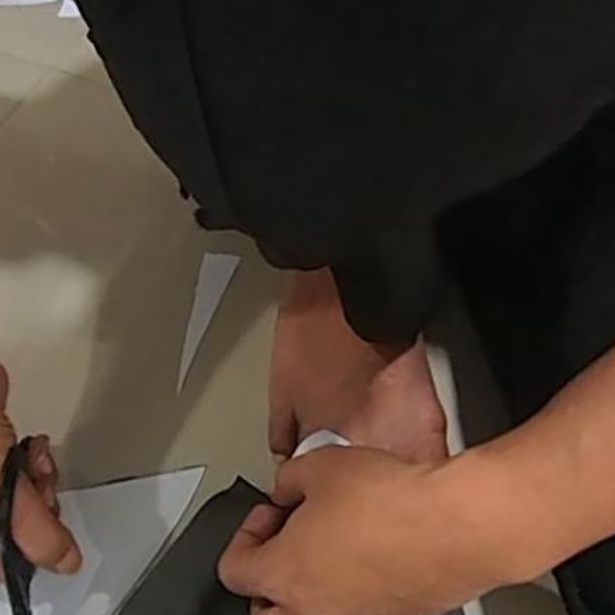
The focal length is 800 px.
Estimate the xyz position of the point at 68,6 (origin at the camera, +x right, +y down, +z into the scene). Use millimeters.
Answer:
(-227, -285, 735)

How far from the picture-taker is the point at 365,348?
0.494 meters

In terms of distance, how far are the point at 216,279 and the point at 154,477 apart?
15.5 cm

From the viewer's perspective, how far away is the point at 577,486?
311 mm

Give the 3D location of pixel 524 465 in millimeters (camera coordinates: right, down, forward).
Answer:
(81, 60, 317)

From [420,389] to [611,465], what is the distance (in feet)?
0.599

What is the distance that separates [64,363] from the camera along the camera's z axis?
52.0cm

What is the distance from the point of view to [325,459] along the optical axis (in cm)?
38.5

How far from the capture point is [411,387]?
485mm

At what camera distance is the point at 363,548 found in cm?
34.2

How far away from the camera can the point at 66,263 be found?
0.572 m

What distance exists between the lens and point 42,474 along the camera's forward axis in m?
0.426

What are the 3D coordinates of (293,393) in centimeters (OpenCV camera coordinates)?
(-1.0, 5.4, 50.2)

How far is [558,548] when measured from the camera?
320 mm

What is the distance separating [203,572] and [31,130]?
1.370ft

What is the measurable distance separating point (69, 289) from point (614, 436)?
38.2 centimetres

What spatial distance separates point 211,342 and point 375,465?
0.217m

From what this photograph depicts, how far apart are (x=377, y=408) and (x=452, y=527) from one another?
0.547ft
